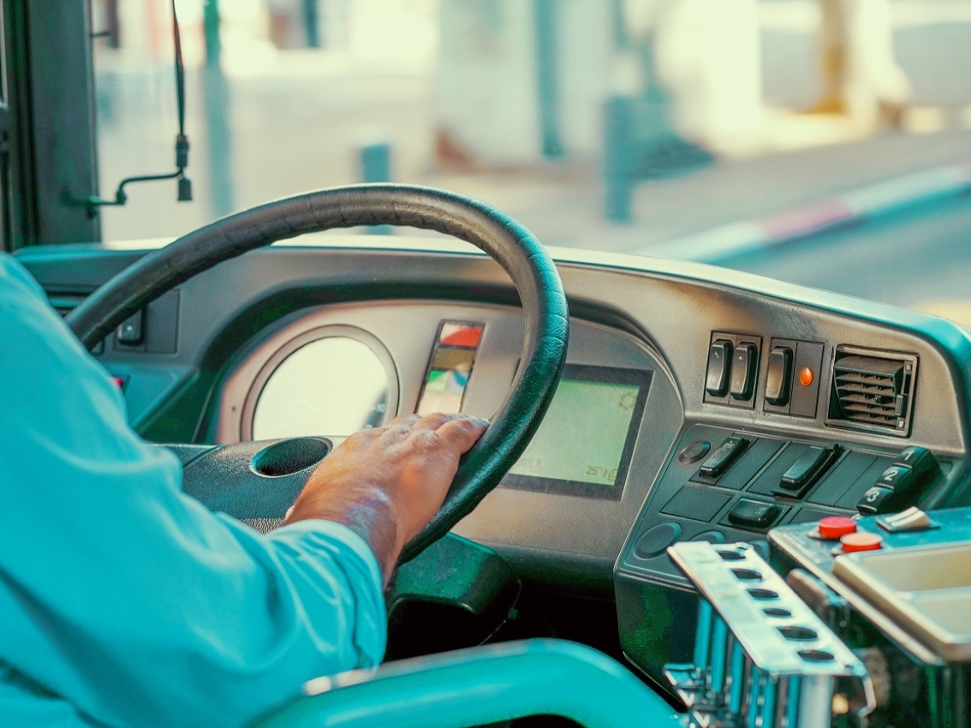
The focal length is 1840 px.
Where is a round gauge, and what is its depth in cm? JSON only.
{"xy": [325, 385], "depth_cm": 191.2}
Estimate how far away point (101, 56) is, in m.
2.199
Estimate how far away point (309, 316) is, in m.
1.933
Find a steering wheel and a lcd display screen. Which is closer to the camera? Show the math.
Steering wheel: pixel (378, 211), depth ≈ 149.1 cm
Lcd display screen: pixel (586, 434), depth ≈ 171.1 cm
Depths: 149.1 < 171.1
Answer: steering wheel
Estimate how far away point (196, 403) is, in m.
1.961
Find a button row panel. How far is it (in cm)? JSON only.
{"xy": [761, 488], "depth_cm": 157.8}
